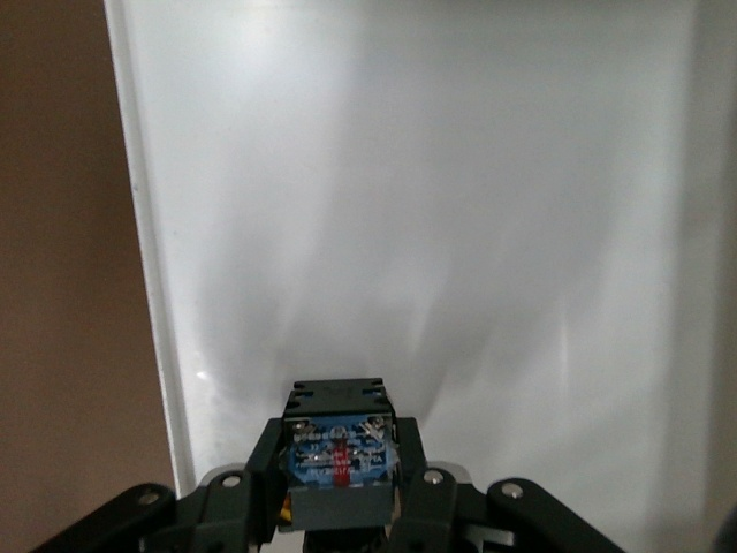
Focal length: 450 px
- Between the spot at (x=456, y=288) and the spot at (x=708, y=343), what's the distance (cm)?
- Looks like 11.1 centimeters.
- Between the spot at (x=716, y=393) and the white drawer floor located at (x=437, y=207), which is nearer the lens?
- I'd say the white drawer floor located at (x=437, y=207).
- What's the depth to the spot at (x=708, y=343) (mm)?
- Close to 183 millimeters.
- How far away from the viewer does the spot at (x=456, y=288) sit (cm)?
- I'd estimate 16.9 centimeters.
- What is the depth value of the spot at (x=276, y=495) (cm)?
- That's 13.5 centimeters.
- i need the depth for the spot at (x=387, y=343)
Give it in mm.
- Maybe 171 millimeters.
